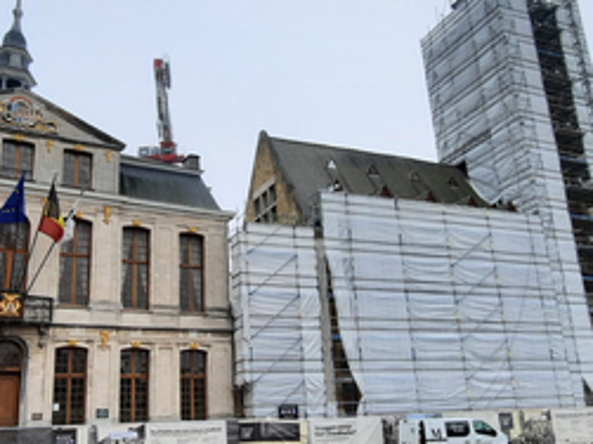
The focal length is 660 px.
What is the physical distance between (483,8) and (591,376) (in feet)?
72.0

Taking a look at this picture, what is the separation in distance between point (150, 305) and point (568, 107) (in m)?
28.2

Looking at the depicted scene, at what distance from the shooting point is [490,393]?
29381 millimetres

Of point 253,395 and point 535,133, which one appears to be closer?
point 253,395

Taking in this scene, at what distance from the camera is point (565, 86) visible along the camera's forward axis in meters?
40.6

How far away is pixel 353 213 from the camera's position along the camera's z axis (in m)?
29.6

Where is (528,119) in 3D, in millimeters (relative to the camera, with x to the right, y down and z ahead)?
(12726, -5641, 36667)

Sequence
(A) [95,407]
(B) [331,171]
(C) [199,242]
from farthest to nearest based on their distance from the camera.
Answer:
(B) [331,171], (C) [199,242], (A) [95,407]

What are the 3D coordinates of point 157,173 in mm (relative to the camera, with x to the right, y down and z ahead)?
(-6319, -2170, 29601)

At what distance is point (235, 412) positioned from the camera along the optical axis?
26.8m

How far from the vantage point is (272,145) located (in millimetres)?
35809

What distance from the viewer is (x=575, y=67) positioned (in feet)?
134

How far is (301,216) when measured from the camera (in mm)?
31816

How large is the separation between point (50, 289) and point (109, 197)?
14.5ft

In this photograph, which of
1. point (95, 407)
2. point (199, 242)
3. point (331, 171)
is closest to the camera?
point (95, 407)

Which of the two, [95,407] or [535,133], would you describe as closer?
[95,407]

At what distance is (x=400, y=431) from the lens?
2378cm

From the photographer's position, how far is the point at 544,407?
3019 cm

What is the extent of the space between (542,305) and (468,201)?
7.91 m

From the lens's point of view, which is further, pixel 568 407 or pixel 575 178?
pixel 575 178

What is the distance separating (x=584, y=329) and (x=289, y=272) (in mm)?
16209

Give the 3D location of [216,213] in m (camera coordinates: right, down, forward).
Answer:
(-3.54, -0.34, 28.71)

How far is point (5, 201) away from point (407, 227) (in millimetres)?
17160
